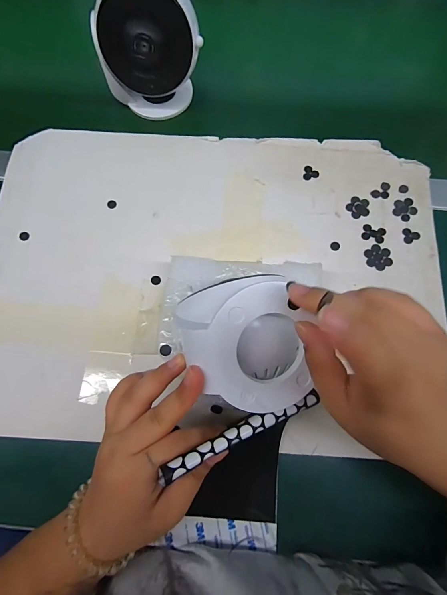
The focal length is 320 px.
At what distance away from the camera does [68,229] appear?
360 mm

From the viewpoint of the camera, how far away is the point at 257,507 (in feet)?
0.92

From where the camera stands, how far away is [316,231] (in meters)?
0.35

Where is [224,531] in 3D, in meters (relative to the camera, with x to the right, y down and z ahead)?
(0.001, 0.204, 0.277)

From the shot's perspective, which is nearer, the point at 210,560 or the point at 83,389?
the point at 210,560

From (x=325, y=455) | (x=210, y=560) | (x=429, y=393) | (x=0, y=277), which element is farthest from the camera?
(x=0, y=277)

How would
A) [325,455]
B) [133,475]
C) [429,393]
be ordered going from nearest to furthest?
[429,393], [133,475], [325,455]

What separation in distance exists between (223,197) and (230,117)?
1006mm

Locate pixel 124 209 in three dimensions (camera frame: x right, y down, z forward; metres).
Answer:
(-0.113, -0.100, 0.364)

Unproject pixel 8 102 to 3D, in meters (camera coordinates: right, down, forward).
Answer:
(-0.479, -0.434, 0.709)

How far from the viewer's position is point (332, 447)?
293 mm

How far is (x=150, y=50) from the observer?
0.33 meters

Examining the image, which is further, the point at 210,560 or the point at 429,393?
the point at 210,560

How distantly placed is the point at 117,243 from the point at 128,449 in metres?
0.23

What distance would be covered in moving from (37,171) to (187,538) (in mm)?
413

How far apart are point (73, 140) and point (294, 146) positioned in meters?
0.26

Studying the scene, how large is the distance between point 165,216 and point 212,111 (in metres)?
1.02

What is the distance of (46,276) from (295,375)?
286 mm

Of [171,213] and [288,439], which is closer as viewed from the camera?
[288,439]

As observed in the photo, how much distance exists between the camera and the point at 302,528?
278 millimetres

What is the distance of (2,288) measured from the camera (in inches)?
13.46

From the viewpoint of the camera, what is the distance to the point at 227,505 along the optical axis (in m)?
0.28

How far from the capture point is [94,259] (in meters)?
0.35
